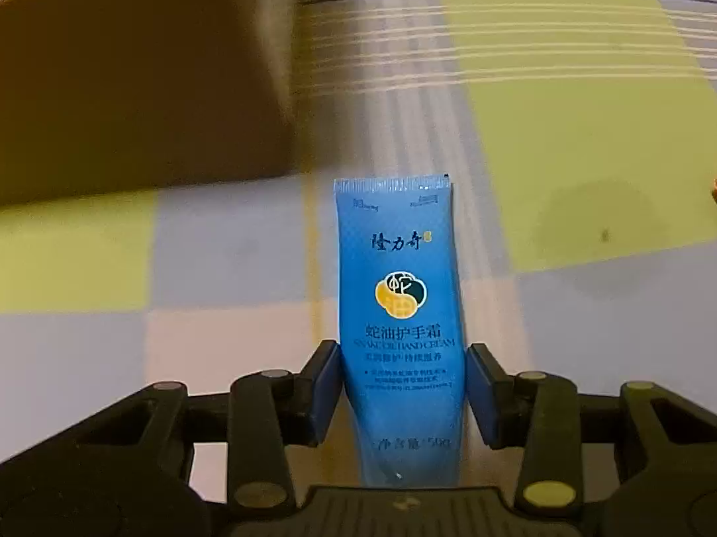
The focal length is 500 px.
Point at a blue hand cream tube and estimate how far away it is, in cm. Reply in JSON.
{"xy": [401, 317], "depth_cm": 15.3}
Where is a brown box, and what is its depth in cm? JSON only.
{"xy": [143, 69], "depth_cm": 13.2}
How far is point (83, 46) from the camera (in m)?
0.118
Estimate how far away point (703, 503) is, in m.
0.050
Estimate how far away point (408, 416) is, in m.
0.141
